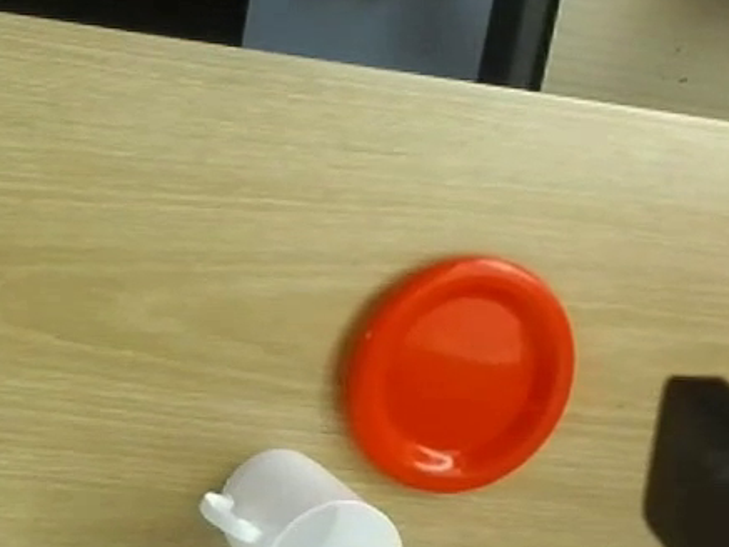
- camera to the spot at (561, 80) distance pls
Tell me briefly.
- Estimated at 852 millimetres.
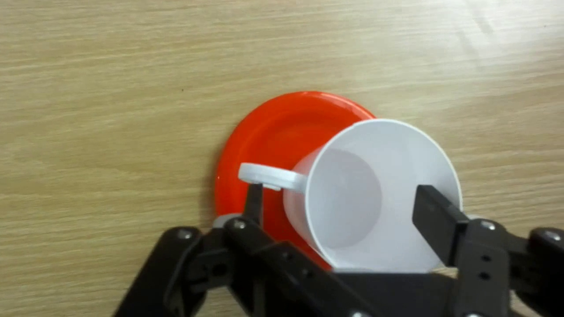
- camera to the side plate at pixel (282, 127) distance pls
Tell me briefly.
- Estimated at 223 millimetres.
